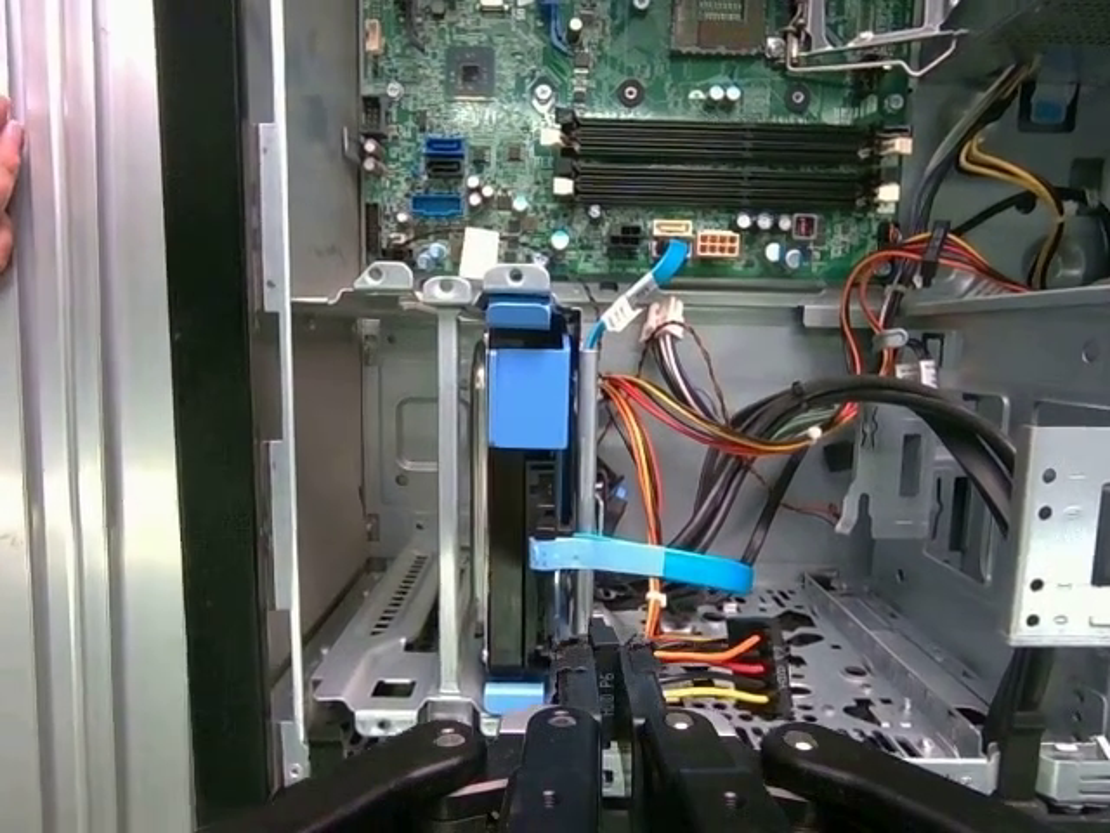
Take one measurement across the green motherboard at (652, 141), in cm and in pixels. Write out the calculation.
True span ≈ 23.7 cm
Endpoints: (363, 141), (887, 141)
Span in the image = 887 − 363 = 524 px
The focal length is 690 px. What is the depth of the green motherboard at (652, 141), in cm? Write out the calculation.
Depth = focal length × true span ÷ span in the image = 690 × 23.7 ÷ 524 = 31.2 cm
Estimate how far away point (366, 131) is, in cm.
31.1
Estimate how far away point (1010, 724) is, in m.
0.192
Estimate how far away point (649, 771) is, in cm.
10.7
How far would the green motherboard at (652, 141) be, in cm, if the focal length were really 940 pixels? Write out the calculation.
Depth = focal length × true span ÷ span in the image = 940 × 23.7 ÷ 524 = 42.5 cm
